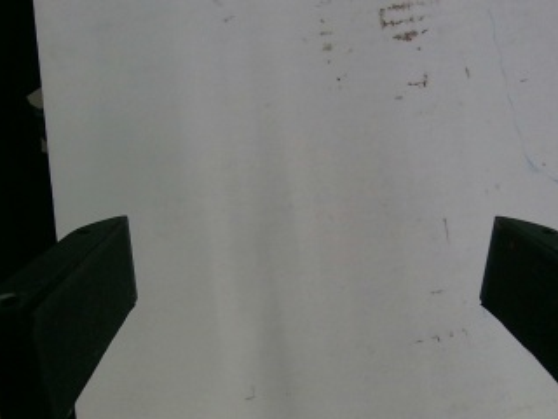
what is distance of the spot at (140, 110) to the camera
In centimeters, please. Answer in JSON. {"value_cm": 23.6}
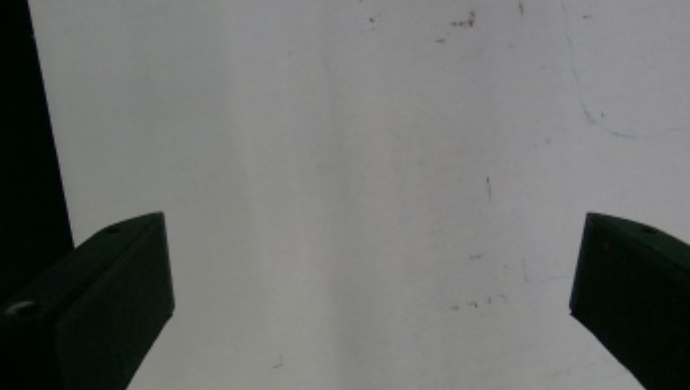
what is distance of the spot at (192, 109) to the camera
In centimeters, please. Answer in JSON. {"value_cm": 24.3}
